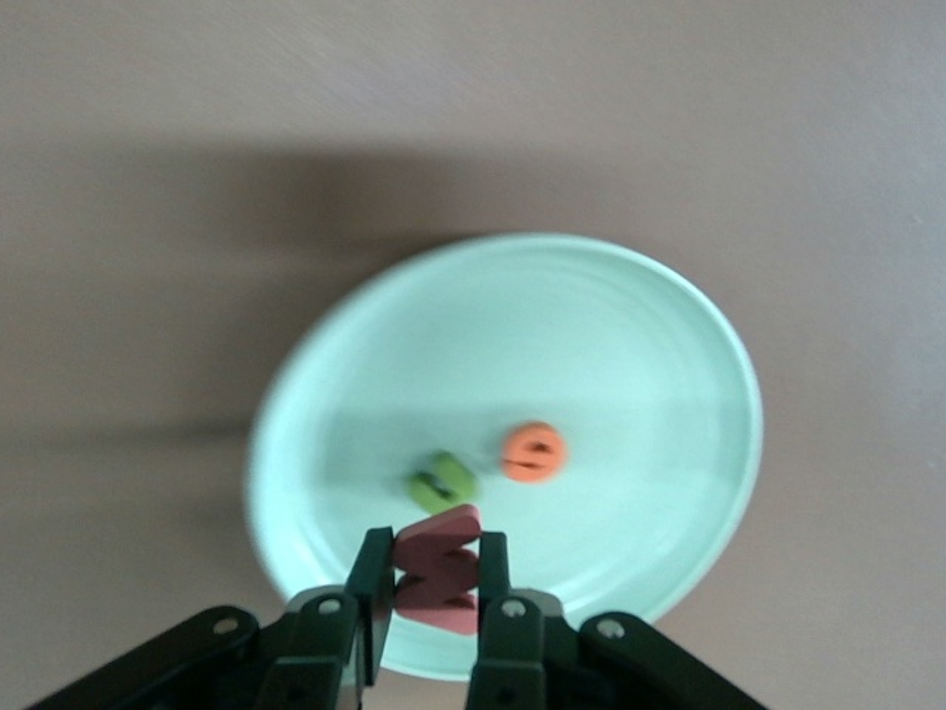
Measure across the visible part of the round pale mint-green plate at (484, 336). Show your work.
True size ≈ 19.2 cm
Edge pixels: (265, 401), (760, 448)
Size in the image = √((760 − 265)² + (448 − 401)²) = 497 px
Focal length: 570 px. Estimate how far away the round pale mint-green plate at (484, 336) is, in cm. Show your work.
Depth = focal length × true size / size in the image = 570 × 19.2 / 497 = 22.0 cm
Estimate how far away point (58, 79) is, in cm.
17.0
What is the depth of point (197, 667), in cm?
9.9
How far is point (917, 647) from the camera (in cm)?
34.4
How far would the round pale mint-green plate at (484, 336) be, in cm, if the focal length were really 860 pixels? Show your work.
Depth = focal length × true size / size in the image = 860 × 19.2 / 497 = 33.2 cm
